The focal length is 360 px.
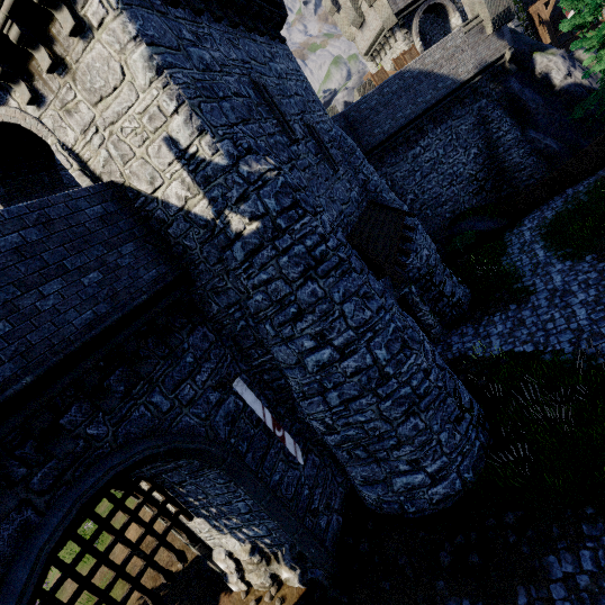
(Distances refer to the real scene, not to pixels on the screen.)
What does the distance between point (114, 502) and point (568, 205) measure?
72.8 feet

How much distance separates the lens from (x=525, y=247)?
17156 mm

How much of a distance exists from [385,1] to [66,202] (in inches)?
1004

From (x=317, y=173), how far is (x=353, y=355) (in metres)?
6.12

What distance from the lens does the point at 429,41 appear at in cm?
2790

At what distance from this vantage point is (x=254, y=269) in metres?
8.41

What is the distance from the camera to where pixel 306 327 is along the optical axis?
8385mm

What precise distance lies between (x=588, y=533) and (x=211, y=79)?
12.3 meters

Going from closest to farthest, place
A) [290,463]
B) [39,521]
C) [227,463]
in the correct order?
[39,521], [227,463], [290,463]

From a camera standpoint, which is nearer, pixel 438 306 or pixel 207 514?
pixel 207 514

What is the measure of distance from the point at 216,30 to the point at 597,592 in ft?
48.2

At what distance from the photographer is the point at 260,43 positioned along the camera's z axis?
12043mm

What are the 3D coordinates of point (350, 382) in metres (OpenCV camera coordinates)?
(1.15, 1.91, 8.42)

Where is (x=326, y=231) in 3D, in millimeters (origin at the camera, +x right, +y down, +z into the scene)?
(584, -1654, 8412)

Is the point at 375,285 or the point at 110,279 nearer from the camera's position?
the point at 110,279

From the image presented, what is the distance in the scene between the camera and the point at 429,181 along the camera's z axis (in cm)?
2246

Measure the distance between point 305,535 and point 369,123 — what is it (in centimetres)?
2047

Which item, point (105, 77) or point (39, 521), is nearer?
point (39, 521)

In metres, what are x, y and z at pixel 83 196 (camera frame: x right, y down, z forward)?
(-4.56, -2.21, 7.85)

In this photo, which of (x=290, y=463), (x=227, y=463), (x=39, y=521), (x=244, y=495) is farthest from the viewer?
(x=290, y=463)

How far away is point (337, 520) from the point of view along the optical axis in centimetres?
1044

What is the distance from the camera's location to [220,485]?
9093mm

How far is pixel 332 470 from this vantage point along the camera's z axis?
11.2 meters
